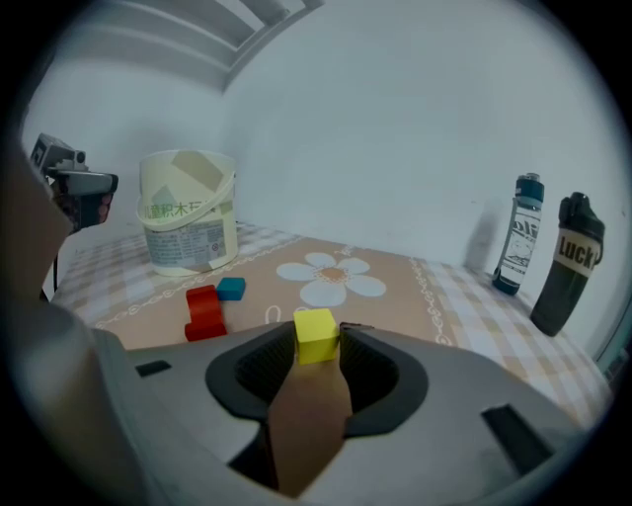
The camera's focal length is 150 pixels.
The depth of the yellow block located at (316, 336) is 111 millimetres.
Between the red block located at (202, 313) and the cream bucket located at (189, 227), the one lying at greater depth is the cream bucket.
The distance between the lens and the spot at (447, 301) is 178 millimetres.
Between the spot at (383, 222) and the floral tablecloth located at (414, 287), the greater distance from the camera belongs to the spot at (383, 222).
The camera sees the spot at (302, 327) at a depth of 117 millimetres.
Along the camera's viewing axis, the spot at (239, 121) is 476 millimetres out.
